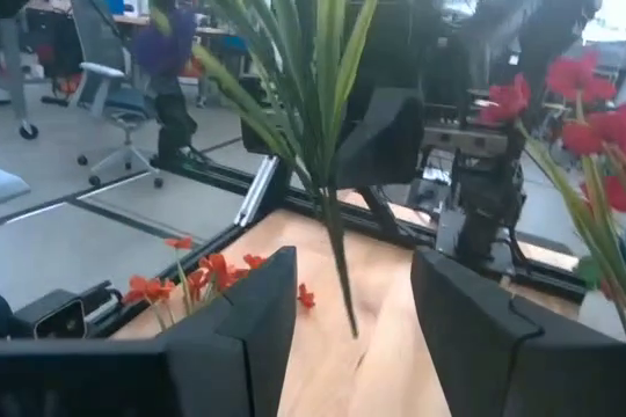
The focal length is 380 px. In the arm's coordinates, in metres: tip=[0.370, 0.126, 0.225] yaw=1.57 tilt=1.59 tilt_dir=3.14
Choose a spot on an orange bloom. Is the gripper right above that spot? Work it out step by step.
Orange bloom: at (151, 290)
Where the gripper would land: below the image
Error right in the image ≈ -0.157 m
Error up in the image ≈ 0.252 m
Image right, in the arm's axes = (cos(yaw), sin(yaw)) = (cos(1.57), sin(1.57)) = (0.001, 1.000)
Image up, in the arm's axes = (-sin(yaw), cos(yaw)) = (-1.000, 0.001)
Move = error right × image right + error up × image up = -0.157 × (0.001, 1.000) + 0.252 × (-1.000, 0.001) = (-0.252, -0.157) m
New position = tip + move = (0.370, 0.126) + (-0.252, -0.157) = (0.118, -0.031) m
Length of the move = √((-0.252)² + (-0.157)²) = 0.297 m
Lined up (within 0.02 m)? 0.297 ≥ 0.02, so no
